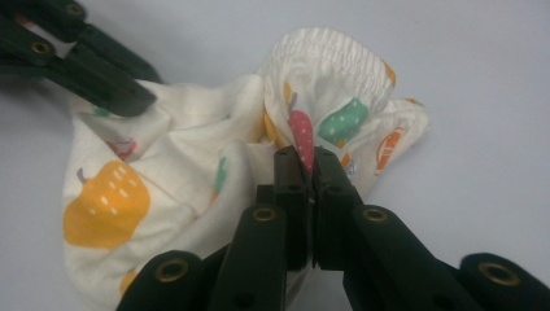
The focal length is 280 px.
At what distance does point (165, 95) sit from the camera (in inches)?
5.33

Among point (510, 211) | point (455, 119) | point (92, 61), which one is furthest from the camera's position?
point (455, 119)

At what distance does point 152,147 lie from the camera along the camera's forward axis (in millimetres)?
121

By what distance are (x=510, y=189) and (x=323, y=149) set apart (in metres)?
0.136

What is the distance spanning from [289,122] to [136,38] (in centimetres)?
14.8

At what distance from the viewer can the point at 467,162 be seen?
167 mm

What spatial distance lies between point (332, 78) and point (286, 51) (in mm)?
27

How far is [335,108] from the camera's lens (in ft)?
0.378

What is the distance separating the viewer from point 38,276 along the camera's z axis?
123mm

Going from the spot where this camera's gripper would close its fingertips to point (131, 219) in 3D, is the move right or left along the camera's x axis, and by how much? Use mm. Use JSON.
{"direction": "left", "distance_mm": 59}

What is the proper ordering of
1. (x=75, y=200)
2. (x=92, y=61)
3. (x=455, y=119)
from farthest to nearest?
(x=455, y=119) > (x=92, y=61) > (x=75, y=200)

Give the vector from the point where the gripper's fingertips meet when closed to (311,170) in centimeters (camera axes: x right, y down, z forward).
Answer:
(0.4, -0.2, -1.9)

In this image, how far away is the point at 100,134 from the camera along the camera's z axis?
119mm

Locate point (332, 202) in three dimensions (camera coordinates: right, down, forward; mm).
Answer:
(15, 13, 75)

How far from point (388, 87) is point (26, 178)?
182mm

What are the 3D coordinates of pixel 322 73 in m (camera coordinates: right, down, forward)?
(0.019, -0.033, 0.112)

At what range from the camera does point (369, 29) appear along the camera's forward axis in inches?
8.38

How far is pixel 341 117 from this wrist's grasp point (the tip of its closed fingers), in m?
0.028

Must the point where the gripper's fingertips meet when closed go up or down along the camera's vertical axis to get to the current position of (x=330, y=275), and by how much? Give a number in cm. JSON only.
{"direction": "down", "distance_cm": 5.0}

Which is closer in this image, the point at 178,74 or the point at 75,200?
the point at 75,200

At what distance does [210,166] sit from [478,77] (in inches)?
7.87

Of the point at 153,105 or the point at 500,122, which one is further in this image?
the point at 500,122

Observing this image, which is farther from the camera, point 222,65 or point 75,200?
point 222,65

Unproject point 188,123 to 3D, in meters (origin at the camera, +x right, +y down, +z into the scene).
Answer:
(-0.042, -0.015, 0.138)

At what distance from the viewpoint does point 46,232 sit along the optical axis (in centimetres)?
13.2

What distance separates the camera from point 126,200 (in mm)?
98
